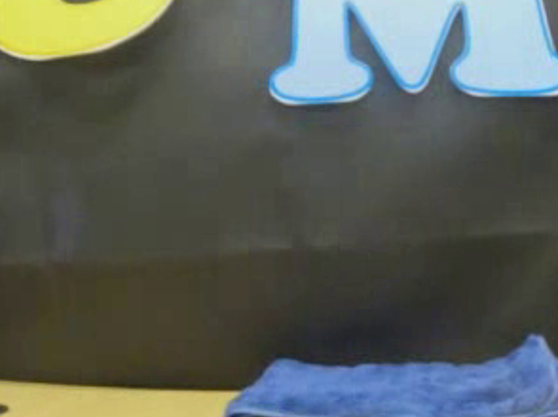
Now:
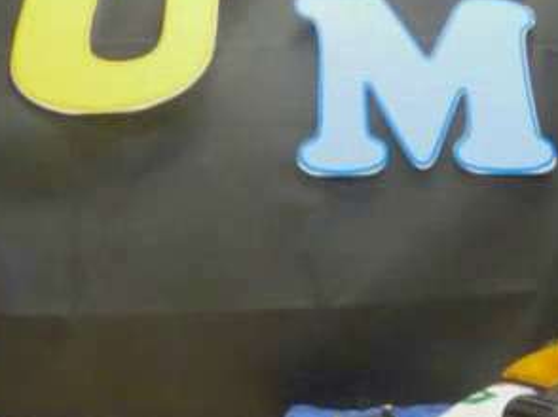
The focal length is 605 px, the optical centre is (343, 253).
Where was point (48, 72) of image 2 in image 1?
[18, 21]
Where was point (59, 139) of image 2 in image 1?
[33, 87]
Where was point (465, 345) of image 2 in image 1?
[475, 296]
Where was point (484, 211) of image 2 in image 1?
[489, 139]
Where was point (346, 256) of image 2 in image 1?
[327, 195]
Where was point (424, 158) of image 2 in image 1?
[414, 80]
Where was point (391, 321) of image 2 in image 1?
[380, 267]
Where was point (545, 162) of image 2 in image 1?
out of view
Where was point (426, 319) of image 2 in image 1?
[420, 265]
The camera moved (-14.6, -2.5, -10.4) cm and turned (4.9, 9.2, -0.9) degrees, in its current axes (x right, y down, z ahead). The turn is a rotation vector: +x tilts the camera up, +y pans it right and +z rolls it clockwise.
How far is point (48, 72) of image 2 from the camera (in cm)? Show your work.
Match in image 1: (18, 21)
Lens distortion: too large to triangulate
Depth by eye ~ 82.2 cm
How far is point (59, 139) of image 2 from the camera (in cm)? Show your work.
Match in image 1: (33, 87)
Lens distortion: too large to triangulate
Depth by eye ~ 81.5 cm
